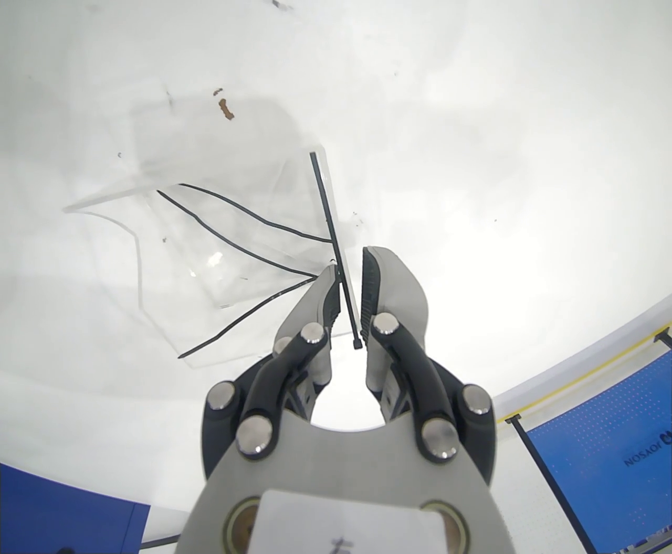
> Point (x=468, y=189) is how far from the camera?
15.1 cm
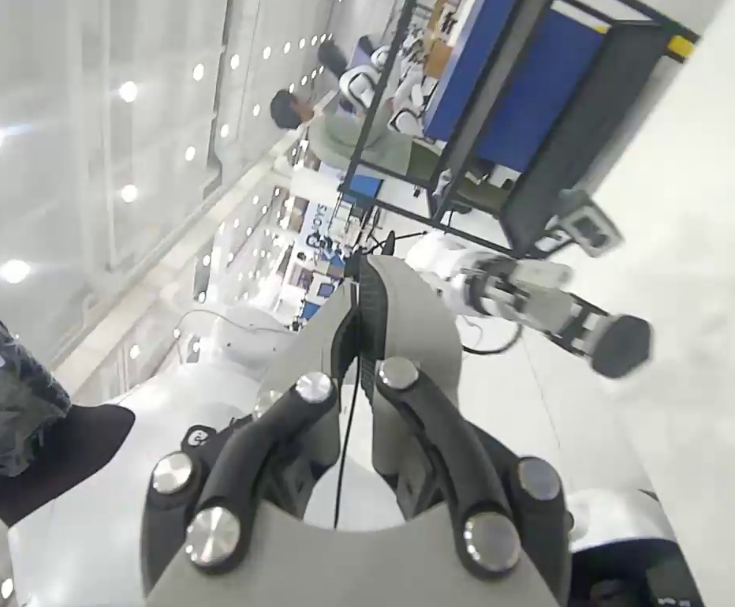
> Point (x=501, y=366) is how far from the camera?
204.2 cm
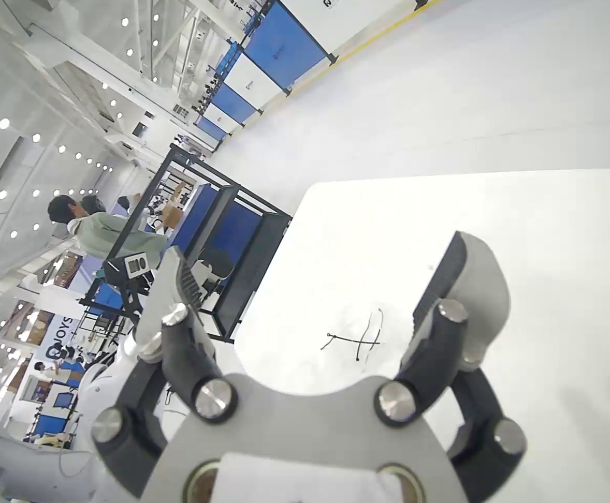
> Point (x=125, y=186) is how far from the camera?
584.8 cm
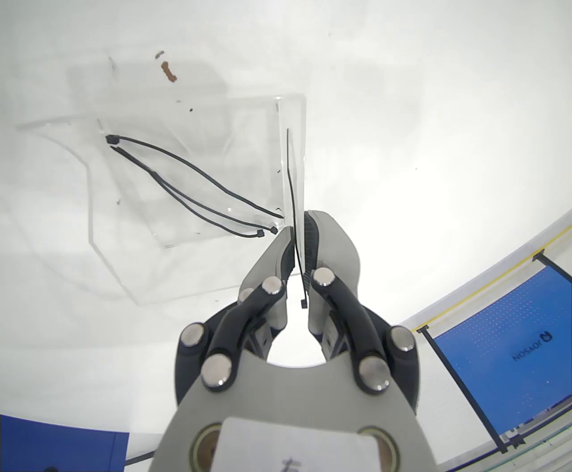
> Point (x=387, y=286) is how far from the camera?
24.4 cm
